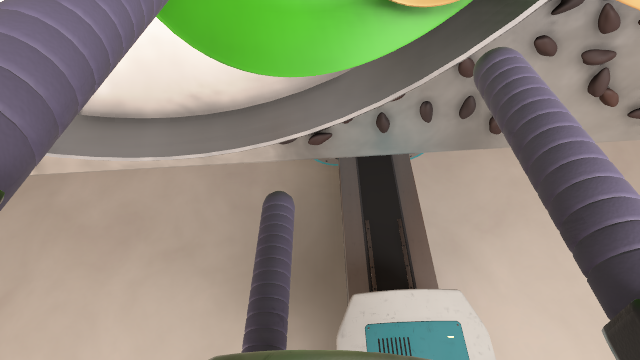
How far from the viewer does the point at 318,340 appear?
1126mm

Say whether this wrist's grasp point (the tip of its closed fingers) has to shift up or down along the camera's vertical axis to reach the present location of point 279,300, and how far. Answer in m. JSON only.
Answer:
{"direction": "down", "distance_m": 0.084}

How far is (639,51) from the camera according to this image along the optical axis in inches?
13.74

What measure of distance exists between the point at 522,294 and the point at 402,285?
21.61 inches

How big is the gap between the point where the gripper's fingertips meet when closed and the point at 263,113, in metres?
0.252

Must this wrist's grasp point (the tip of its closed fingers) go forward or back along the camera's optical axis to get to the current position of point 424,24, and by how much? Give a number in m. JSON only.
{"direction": "forward", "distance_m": 0.120}

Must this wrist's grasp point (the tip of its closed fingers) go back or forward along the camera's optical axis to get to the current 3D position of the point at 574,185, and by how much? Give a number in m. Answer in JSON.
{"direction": "back", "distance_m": 0.060}

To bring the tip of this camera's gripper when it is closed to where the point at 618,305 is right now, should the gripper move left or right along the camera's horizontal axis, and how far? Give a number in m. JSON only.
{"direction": "right", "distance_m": 0.057}

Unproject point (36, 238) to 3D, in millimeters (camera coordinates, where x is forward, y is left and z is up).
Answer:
(1425, 1192, -246)

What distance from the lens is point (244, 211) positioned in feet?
4.694

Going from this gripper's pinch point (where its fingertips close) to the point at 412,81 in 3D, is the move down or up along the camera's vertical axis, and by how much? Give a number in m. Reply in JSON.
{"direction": "up", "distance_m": 0.052}

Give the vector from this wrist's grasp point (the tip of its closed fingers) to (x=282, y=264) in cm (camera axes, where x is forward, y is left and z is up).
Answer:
(1.1, 1.5, -7.2)

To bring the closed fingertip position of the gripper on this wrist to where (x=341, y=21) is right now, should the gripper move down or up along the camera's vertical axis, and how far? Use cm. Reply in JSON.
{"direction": "up", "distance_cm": 8.3}

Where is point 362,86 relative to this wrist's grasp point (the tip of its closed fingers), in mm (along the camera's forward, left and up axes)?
(198, -43, 57)

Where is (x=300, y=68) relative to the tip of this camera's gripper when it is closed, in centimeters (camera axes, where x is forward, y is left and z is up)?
(9.9, 1.2, 4.2)

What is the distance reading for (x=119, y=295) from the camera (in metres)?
1.260

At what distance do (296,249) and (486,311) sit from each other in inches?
27.45

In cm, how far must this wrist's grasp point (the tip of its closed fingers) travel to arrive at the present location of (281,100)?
24.8

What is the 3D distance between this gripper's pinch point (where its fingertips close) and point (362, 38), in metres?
0.144
